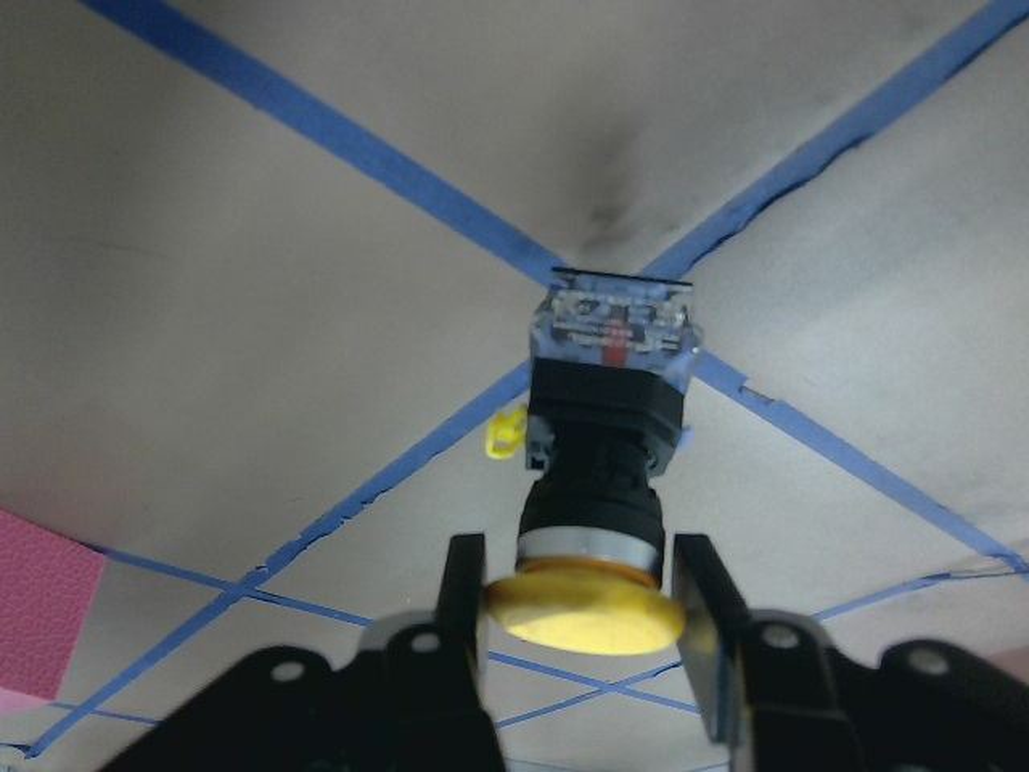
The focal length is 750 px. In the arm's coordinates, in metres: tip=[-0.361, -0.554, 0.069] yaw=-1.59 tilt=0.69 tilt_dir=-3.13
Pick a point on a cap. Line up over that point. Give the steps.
Cap: at (581, 611)
Going straight down, the gripper lands at: (581, 566)
Gap right in the image ~ -0.001 m
Gap up in the image ~ 0.019 m, after correcting for the viewing angle (in raw pixels, the point is below the landing spot)
Image right, in the arm's axes = (cos(yaw), sin(yaw)) = (cos(-1.59), sin(-1.59)) = (-0.019, -1.000)
Image up, in the arm's axes = (-sin(yaw), cos(yaw)) = (1.000, -0.019)
Move = gap right * image right + gap up * image up = -0.001 * (-0.019, -1.000) + 0.019 * (1.000, -0.019) = (0.019, 0.001) m
Target = tip + move = (-0.361, -0.554) + (0.019, 0.001) = (-0.342, -0.553) m
Length of the move = sqrt(0.019**2 + 0.001**2) = 0.019 m
Lined up before the move (within 0.02 m)? 0.019 < 0.02, so yes
